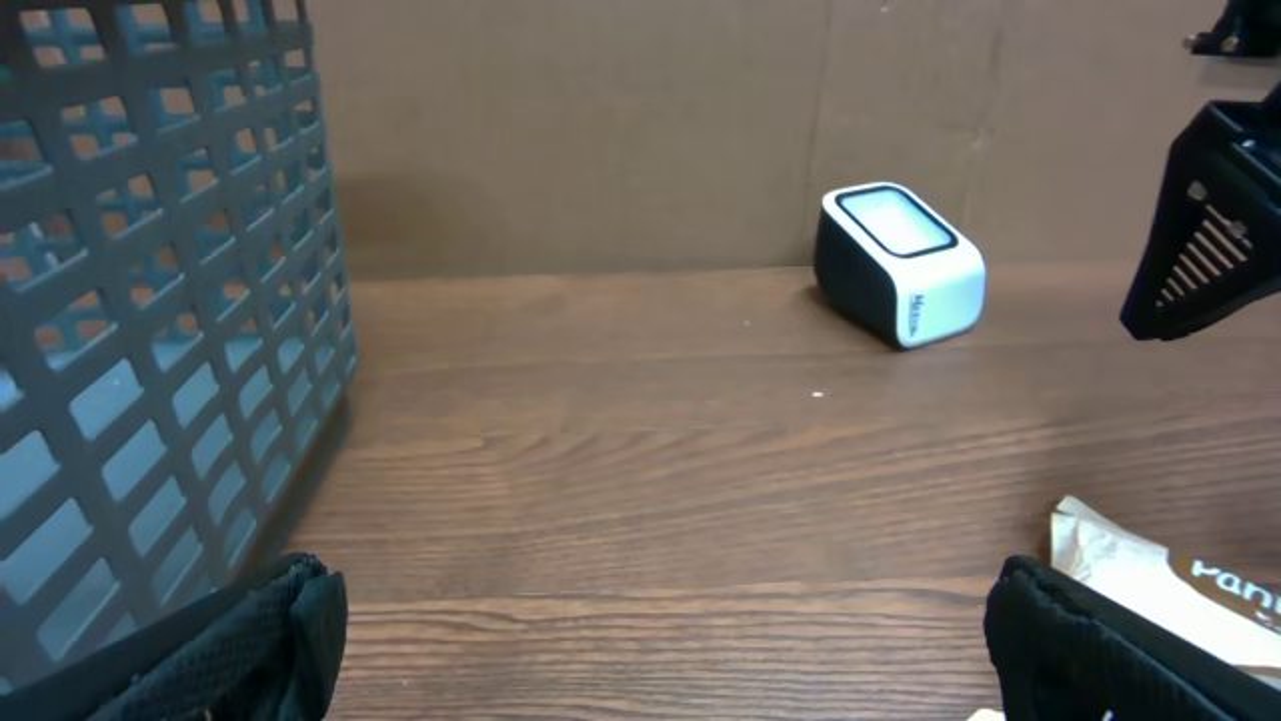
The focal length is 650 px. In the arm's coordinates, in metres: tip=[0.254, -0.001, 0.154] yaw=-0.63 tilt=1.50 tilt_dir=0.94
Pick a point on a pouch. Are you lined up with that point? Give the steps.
Pouch: at (1173, 571)
Spot straight below the gripper: below the image
Error right in the image ≈ 0.216 m
Error up in the image ≈ 0.118 m
Image right, in the arm's axes = (cos(yaw), sin(yaw)) = (cos(-0.63), sin(-0.63)) = (0.808, -0.589)
Image up, in the arm's axes = (-sin(yaw), cos(yaw)) = (0.589, 0.808)
Move = error right × image right + error up × image up = 0.216 × (0.808, -0.589) + 0.118 × (0.589, 0.808) = (0.244, -0.032) m
Target = tip + move = (0.254, -0.001) + (0.244, -0.032) = (0.498, -0.033) m
Length of the move = √(0.244² + (-0.032)²) = 0.246 m
Lined up (within 0.02 m)? 0.246 ≥ 0.02, so no
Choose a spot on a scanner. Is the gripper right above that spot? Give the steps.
Scanner: at (903, 261)
Spot straight below the gripper: below the image
Error right in the image ≈ 0.185 m
Error up in the image ≈ 0.370 m
Image right, in the arm's axes = (cos(yaw), sin(yaw)) = (cos(-0.63), sin(-0.63)) = (0.808, -0.589)
Image up, in the arm's axes = (-sin(yaw), cos(yaw)) = (0.589, 0.808)
Move = error right × image right + error up × image up = 0.185 × (0.808, -0.589) + 0.370 × (0.589, 0.808) = (0.367, 0.190) m
Target = tip + move = (0.254, -0.001) + (0.367, 0.190) = (0.621, 0.189) m
Length of the move = √(0.367² + 0.190²) = 0.413 m
Lined up (within 0.02 m)? 0.413 ≥ 0.02, so no
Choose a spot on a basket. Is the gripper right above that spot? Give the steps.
Basket: at (181, 301)
Spot straight below the gripper: below the image
Error right in the image ≈ -0.155 m
Error up in the image ≈ 0.132 m
Image right, in the arm's axes = (cos(yaw), sin(yaw)) = (cos(-0.63), sin(-0.63)) = (0.808, -0.589)
Image up, in the arm's axes = (-sin(yaw), cos(yaw)) = (0.589, 0.808)
Move = error right × image right + error up × image up = -0.155 × (0.808, -0.589) + 0.132 × (0.589, 0.808) = (-0.047, 0.198) m
Target = tip + move = (0.254, -0.001) + (-0.047, 0.198) = (0.207, 0.197) m
Length of the move = √((-0.047)² + 0.198²) = 0.204 m
Lined up (within 0.02 m)? 0.204 ≥ 0.02, so no
